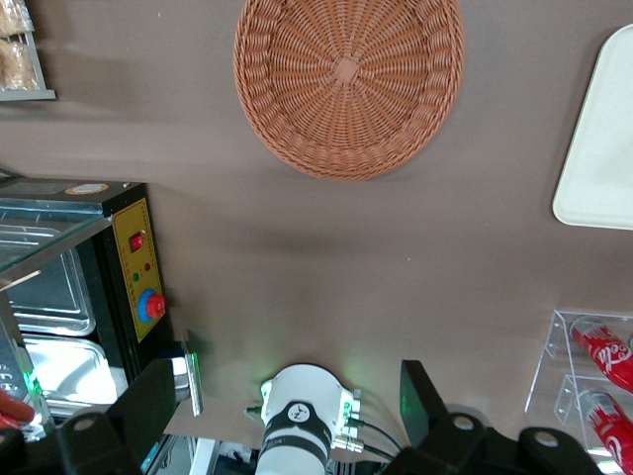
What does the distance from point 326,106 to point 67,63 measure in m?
0.413

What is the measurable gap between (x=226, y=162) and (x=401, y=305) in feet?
1.283

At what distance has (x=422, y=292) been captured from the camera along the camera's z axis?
674mm

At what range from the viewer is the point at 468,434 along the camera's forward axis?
99mm

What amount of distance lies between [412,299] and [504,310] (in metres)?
0.159

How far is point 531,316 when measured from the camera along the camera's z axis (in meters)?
0.665

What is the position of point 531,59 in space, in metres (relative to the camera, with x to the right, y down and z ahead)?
(0.285, -0.245, 0.510)

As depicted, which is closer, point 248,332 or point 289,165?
point 289,165

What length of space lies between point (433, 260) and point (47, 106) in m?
0.689

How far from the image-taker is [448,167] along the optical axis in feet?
1.907

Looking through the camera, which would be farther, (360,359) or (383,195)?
(360,359)

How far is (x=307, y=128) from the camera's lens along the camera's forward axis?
0.574 m

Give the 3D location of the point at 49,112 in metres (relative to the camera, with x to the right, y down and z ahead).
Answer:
(-0.446, -0.216, 0.631)

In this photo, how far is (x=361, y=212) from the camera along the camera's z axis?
629 mm

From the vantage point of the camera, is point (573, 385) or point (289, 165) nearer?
point (289, 165)

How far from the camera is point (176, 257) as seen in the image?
0.714 metres

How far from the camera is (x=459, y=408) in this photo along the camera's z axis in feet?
2.522

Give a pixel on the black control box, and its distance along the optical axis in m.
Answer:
(134, 273), 0.649 m
